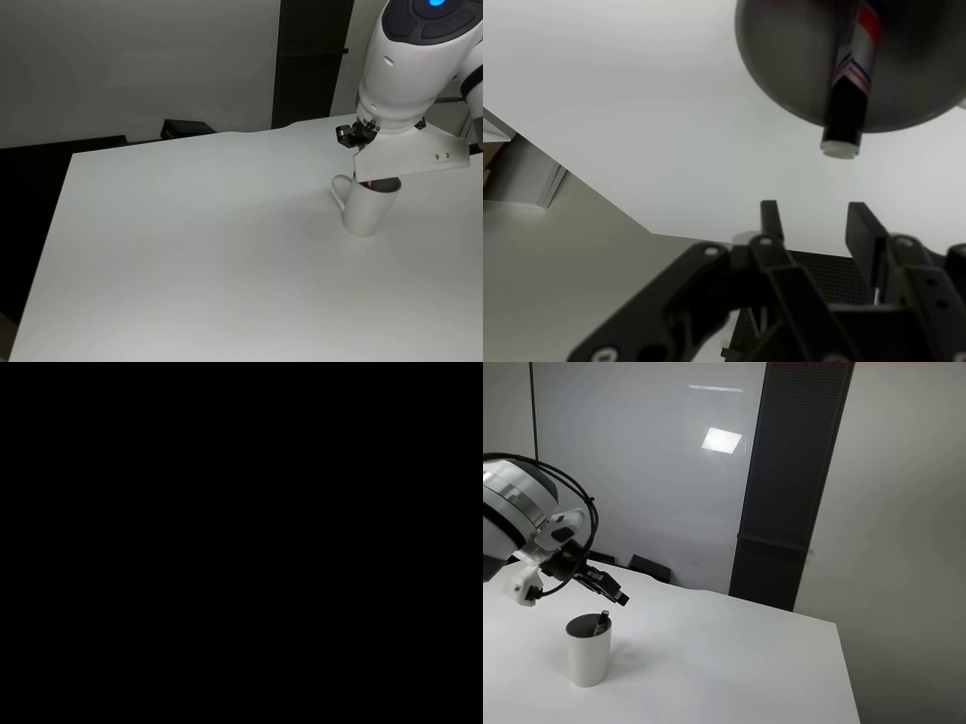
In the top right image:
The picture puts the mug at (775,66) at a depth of 16.3cm.
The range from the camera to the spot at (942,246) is 47.7cm.
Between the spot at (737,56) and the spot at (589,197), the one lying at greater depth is the spot at (589,197).
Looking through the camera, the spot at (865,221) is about 14.2cm away.
